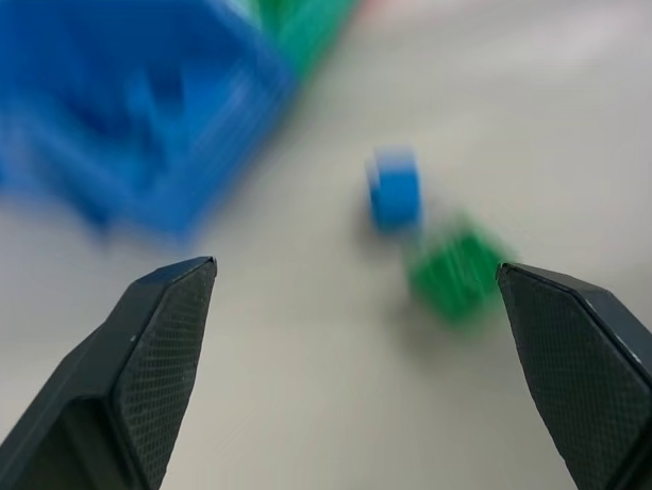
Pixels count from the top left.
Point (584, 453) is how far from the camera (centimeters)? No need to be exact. 7
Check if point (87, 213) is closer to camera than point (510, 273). No.
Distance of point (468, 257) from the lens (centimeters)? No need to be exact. 17
